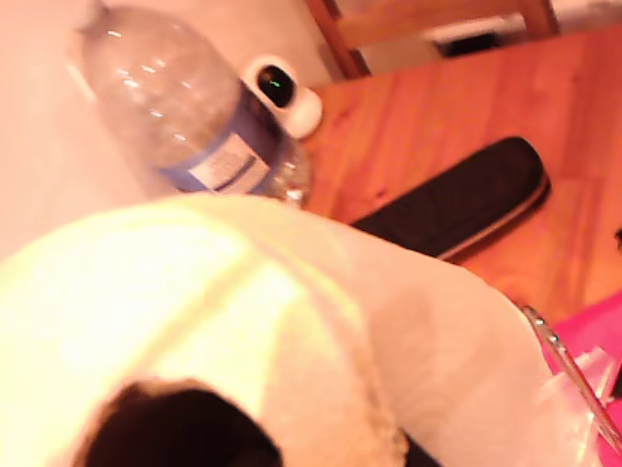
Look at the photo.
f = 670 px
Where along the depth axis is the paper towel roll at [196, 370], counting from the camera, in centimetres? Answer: Somewhere near 10.1 centimetres.
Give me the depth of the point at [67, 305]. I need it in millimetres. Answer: About 107 millimetres from the camera.
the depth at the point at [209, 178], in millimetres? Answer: Its depth is about 804 millimetres.
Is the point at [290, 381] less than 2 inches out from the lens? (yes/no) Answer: No.
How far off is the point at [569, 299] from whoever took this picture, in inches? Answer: About 24.7 inches from the camera.
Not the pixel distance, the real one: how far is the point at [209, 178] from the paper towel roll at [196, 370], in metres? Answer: My estimate is 0.715 metres.
